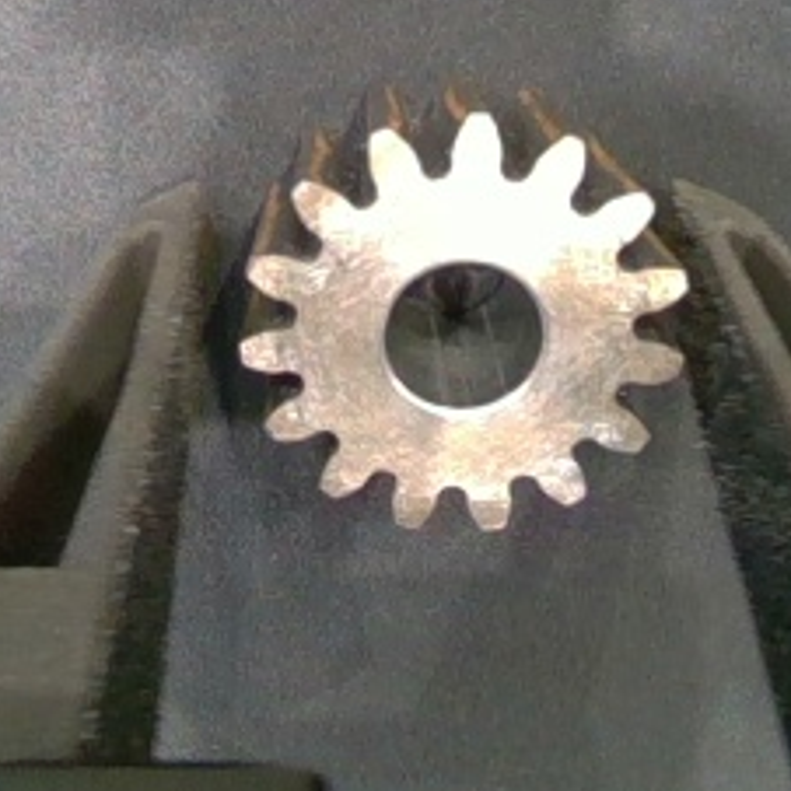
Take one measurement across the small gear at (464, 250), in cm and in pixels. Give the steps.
Actual size ≈ 3.6 cm
Edge pixels: (454, 486), (471, 98)
Size in the image = √((471 - 454)² + (486 - 98)²) = 388 px
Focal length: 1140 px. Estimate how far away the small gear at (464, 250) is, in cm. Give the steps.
Distance from the camera = focal length · actual size / size in the image = 1140 · 3.6 / 388 = 10.6 cm
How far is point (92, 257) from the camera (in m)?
0.131
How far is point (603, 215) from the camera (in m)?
0.099
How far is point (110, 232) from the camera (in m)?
0.129
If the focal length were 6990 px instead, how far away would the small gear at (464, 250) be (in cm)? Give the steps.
Distance from the camera = focal length · actual size / size in the image = 6990 · 3.6 / 388 = 64.9 cm
